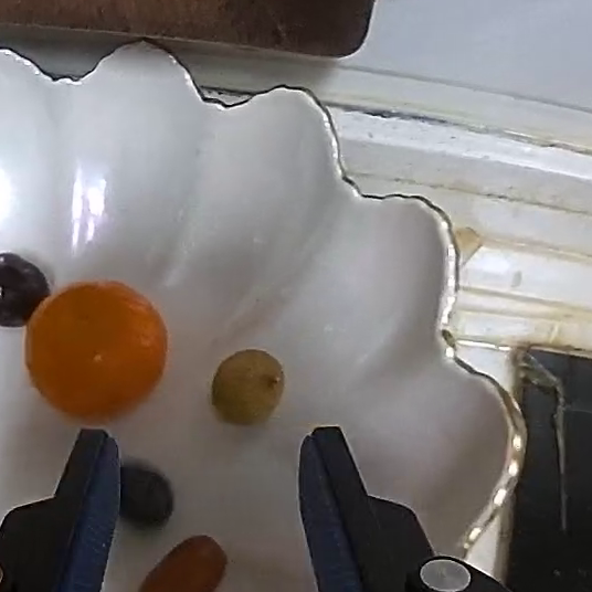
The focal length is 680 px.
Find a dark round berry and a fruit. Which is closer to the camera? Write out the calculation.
Dark round berry: at (6, 288), depth ≈ 22.9 cm
Fruit: at (97, 339), depth ≈ 20.2 cm
Comparison: 20.2 < 22.9
Closer: fruit
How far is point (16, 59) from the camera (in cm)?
24.0
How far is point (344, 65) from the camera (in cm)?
23.1
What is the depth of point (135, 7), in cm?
19.1
